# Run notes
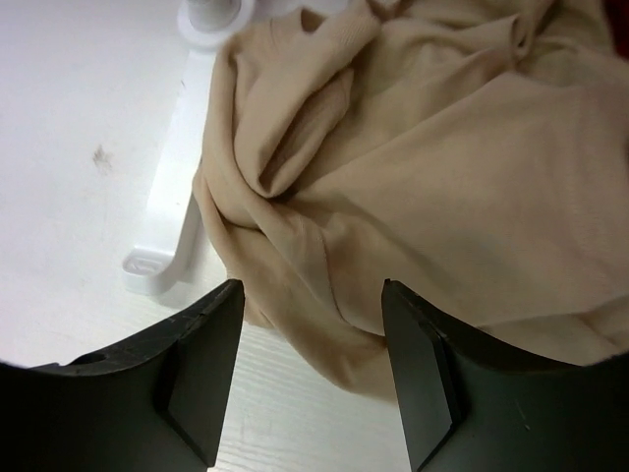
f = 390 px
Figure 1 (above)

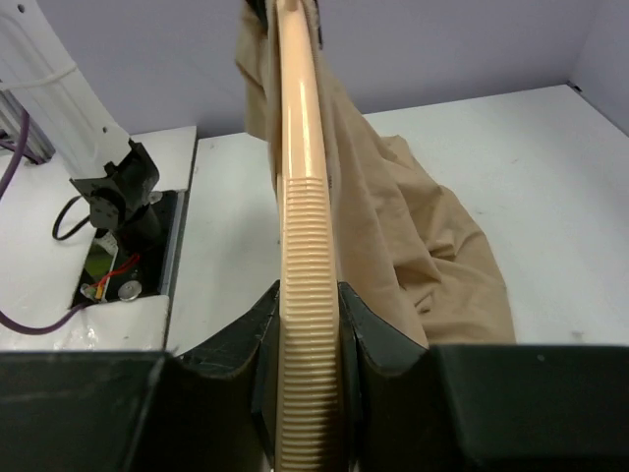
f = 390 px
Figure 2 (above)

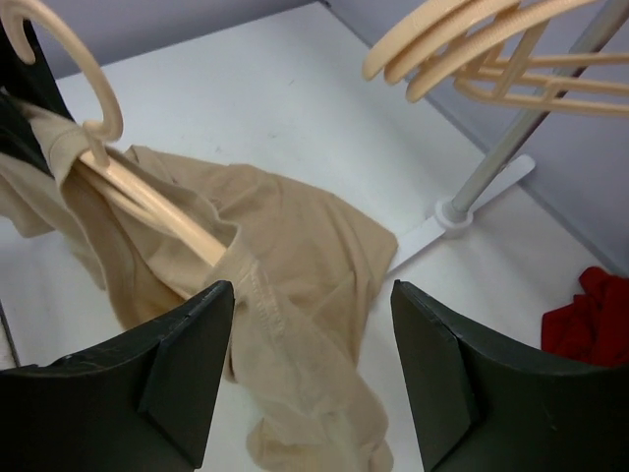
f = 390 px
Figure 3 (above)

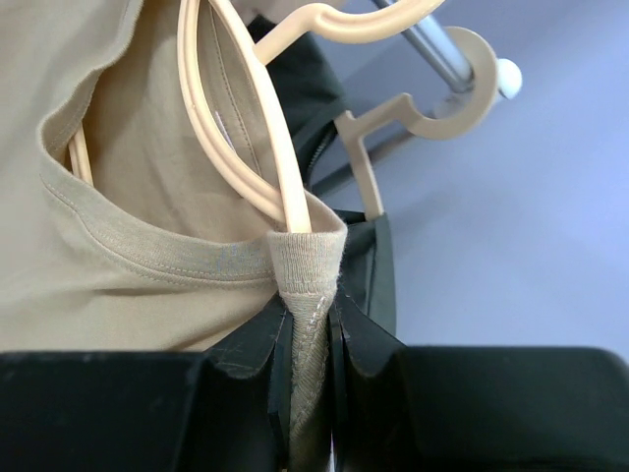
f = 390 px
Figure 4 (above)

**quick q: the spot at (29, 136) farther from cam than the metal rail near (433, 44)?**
No

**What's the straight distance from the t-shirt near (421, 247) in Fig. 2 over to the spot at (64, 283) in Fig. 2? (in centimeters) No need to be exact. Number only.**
46

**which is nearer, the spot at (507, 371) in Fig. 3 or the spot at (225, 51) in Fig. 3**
spot at (507, 371) in Fig. 3

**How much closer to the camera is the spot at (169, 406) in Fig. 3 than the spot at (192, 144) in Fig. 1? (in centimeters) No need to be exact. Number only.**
16

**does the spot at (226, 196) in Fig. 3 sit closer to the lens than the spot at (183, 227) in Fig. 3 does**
No

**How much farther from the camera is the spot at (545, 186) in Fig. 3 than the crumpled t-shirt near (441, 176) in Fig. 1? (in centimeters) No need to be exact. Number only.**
46

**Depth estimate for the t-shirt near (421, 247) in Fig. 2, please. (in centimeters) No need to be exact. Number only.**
42

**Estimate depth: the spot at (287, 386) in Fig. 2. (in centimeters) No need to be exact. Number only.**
10

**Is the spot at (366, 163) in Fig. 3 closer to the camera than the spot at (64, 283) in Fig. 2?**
No

